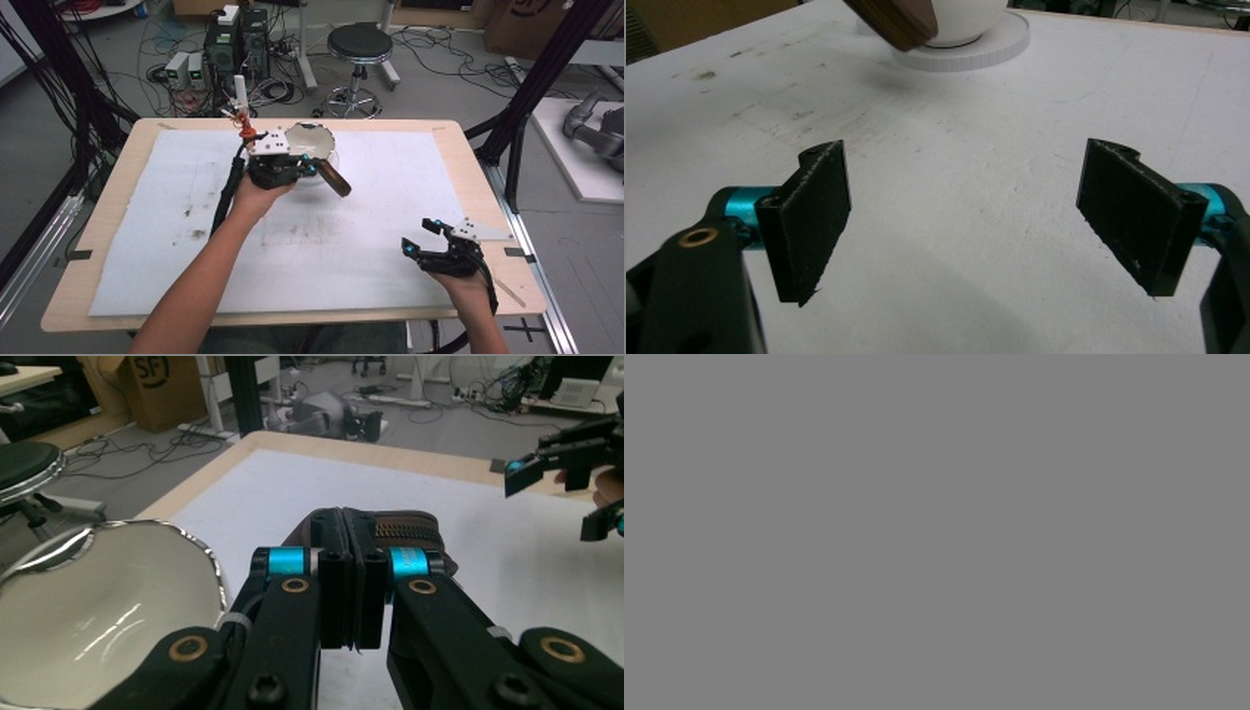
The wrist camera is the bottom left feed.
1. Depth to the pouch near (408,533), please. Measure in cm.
The pouch near (408,533) sits about 13.0 cm away.
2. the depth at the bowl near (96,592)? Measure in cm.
22.3 cm from the camera.
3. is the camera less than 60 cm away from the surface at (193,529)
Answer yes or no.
Yes.
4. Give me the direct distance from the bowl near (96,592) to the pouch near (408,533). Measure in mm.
Around 217 mm, point to point.
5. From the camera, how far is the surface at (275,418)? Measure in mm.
I'd say 2070 mm.
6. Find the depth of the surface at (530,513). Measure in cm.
I'd say 38.7 cm.
